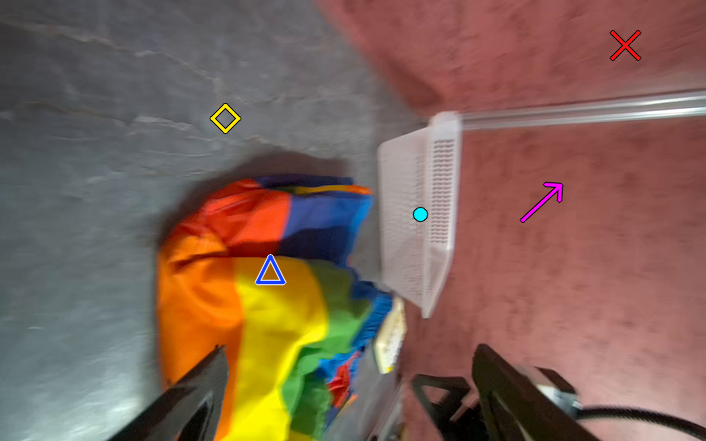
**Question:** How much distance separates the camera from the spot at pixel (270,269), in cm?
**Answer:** Estimated at 19.4 centimeters.

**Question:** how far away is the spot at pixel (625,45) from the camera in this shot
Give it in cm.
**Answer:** It's roughly 34.3 centimeters from the lens.

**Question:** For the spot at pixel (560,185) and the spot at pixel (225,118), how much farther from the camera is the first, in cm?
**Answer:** Depth difference is 37.9 centimeters.

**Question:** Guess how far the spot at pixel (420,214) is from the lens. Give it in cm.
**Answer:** The camera is 41.2 centimeters from the spot at pixel (420,214).

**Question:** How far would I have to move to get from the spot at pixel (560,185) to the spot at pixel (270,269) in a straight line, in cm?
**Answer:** 68.8 centimeters or so.

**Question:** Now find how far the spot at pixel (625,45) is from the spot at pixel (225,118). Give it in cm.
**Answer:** 52.5 centimeters

